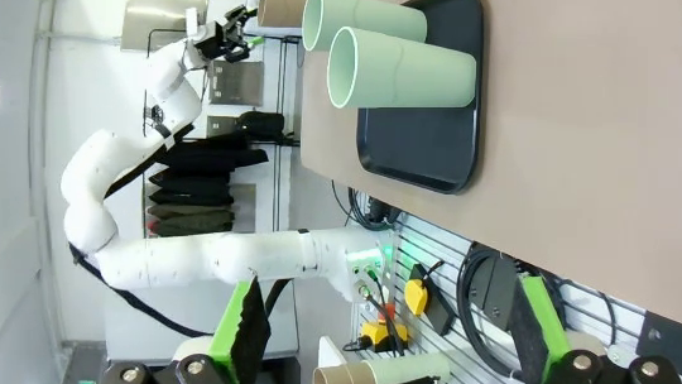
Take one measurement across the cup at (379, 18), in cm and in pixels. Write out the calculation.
Real size ≈ 17.1 cm
Opposite edges: (302, 18), (424, 18)
Apparent size = 424 − 302 = 122 px
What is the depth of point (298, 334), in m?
4.407
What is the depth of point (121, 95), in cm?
371.3
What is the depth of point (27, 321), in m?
2.802
